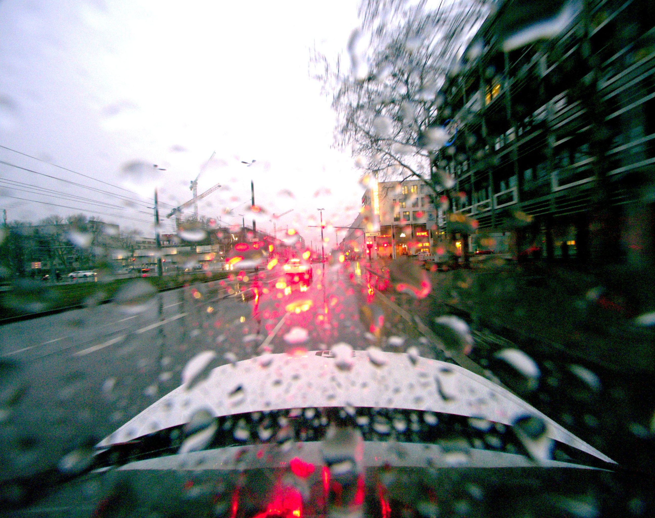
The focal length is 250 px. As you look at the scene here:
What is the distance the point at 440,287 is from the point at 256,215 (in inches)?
1070

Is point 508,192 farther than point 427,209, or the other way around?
point 427,209

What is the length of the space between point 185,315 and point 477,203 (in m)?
22.8

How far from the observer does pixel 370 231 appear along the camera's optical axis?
32865 mm

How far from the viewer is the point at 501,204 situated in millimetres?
18356

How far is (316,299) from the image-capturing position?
721 inches

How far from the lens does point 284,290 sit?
18378 millimetres

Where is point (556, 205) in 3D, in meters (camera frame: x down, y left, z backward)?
(-2.92, -12.69, -13.86)

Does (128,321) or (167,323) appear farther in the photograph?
(128,321)

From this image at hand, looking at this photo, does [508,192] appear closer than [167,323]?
No

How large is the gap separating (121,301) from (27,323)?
315 cm

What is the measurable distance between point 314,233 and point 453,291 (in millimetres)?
53949

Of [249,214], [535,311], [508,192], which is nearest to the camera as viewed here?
[535,311]

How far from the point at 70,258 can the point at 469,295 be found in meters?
46.1

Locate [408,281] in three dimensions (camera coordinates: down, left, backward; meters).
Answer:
(1.30, -4.29, -13.72)

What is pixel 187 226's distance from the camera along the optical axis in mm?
17913

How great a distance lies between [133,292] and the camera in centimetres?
1303

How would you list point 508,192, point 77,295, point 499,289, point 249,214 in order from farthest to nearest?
point 249,214 > point 508,192 > point 77,295 > point 499,289

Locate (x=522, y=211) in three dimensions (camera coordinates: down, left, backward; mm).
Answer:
(-3053, -12767, -16438)

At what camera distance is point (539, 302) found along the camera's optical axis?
6.74 meters

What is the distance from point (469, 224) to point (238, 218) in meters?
26.6

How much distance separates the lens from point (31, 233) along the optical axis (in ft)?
59.0

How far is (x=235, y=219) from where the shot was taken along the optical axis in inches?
1256
